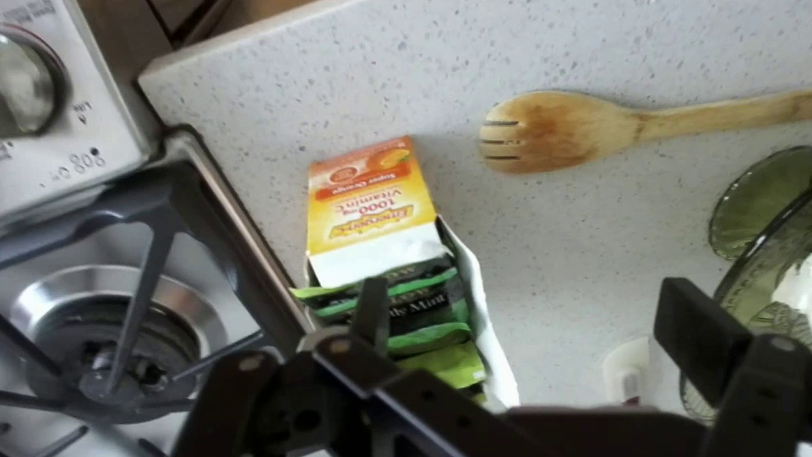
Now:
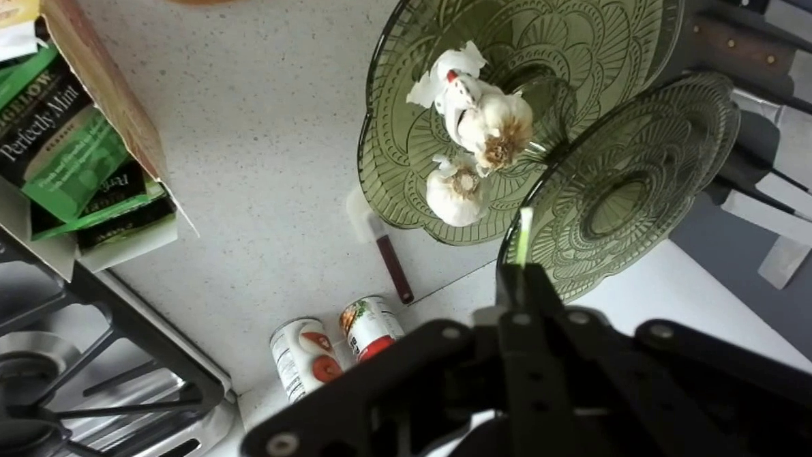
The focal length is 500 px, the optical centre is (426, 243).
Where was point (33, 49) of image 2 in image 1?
[441, 256]
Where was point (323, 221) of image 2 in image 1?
[574, 375]
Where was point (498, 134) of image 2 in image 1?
out of view
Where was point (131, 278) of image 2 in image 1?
hidden
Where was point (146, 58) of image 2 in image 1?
[460, 221]
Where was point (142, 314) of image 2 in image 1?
hidden
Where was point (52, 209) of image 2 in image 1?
hidden
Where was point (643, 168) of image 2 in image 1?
out of view
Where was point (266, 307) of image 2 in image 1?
hidden
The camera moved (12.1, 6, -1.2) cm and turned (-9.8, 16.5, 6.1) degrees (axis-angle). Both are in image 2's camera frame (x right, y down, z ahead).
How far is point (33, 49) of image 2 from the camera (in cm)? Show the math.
In image 1: (441, 256)
Lens distortion: small
Without the rotation = (441, 256) rotated by (9.8, -16.5, -6.1) degrees = (290, 175)
Shift in x = 290 - 33 = 257 px
Pixels from centre = 290 - 426 = -136 px
Depth = (focal length · move right - pixels from centre · move ahead) / shift = (500 · 12.1 - (-136) · (-1.2)) / 257 = (6050 - 163.2) / 257 = 5886.8 / 257 = 22.9 cm
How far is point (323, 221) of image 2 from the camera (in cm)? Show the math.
In image 1: (574, 375)
Lens distortion: small
Without the rotation = (574, 375) rotated by (9.8, -16.5, -6.1) degrees = (432, 275)
Shift in x = 432 - 323 = 109 px
Pixels from centre = 432 - 426 = 6 px
Depth = (focal length · move right - pixels from centre · move ahead) / shift = (500 · 12.1 - 6 · (-1.2)) / 109 = (6050 - (-7.2)) / 109 = 6057.2 / 109 = 55.6 cm
